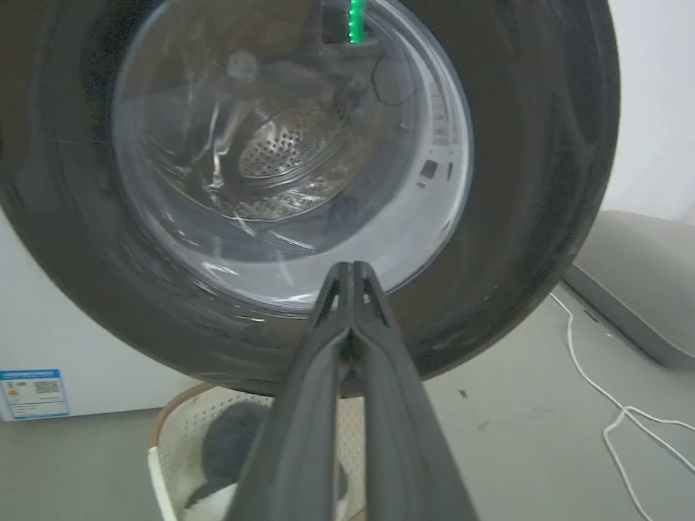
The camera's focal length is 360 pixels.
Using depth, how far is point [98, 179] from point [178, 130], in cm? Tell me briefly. Point [98, 179] and point [178, 130] sit about 8.7 centimeters from each other.
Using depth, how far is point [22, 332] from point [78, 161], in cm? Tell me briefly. Point [22, 332] and point [78, 161] sit about 24.3 centimeters from each other.
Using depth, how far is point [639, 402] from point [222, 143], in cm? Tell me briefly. Point [639, 402] and point [222, 143] sit about 126.6 centimeters from each other.
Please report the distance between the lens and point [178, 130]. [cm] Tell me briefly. Point [178, 130] lies at roughly 35.5 centimeters from the camera.
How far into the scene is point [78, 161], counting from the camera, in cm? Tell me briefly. The z-distance from the camera to point [78, 161] is 30.1 centimeters.
